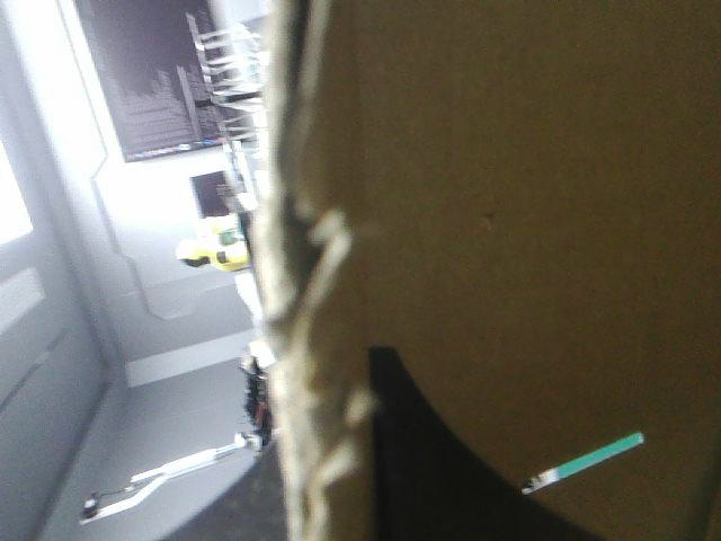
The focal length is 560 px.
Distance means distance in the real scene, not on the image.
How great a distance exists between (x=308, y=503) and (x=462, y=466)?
0.021 m

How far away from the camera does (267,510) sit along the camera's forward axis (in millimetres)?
64

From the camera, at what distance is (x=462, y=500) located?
6.5cm

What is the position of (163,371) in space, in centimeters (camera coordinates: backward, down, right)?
(-481.7, 110.8, -165.0)

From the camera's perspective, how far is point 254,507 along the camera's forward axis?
65mm

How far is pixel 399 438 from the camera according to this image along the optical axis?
0.265 ft

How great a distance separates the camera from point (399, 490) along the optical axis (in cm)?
6.8

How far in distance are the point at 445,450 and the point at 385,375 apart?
0.082ft

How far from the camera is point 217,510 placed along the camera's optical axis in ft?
0.213

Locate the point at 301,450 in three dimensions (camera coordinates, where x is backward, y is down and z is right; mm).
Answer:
(-79, 29, -8)

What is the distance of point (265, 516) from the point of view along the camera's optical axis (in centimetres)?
6.3

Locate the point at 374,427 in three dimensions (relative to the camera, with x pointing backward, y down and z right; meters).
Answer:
(-0.088, 0.029, 0.003)

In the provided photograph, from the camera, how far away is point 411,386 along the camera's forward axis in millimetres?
97

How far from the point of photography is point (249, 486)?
70mm
